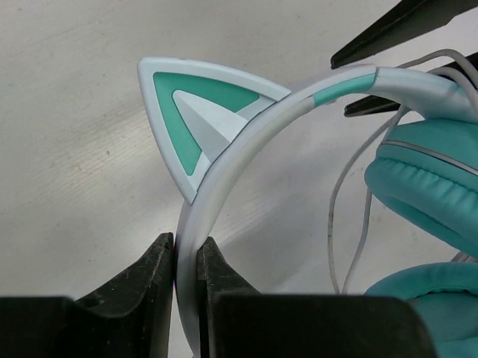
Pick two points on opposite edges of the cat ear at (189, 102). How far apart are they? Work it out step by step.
Real size ≈ 4.1 cm
Edge pixels: (142, 60), (232, 141)
Size in the image = √((232 − 142)² + (141 − 60)²) = 121 px
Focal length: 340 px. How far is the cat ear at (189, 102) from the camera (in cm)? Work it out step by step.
Distance = focal length × real size ÷ size in the image = 340 × 4.1 ÷ 121 = 11.5 cm
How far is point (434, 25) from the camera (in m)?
0.169
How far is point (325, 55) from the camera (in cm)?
32.2
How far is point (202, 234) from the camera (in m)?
0.126
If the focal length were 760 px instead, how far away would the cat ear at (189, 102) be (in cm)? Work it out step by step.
Distance = focal length × real size ÷ size in the image = 760 × 4.1 ÷ 121 = 25.8 cm
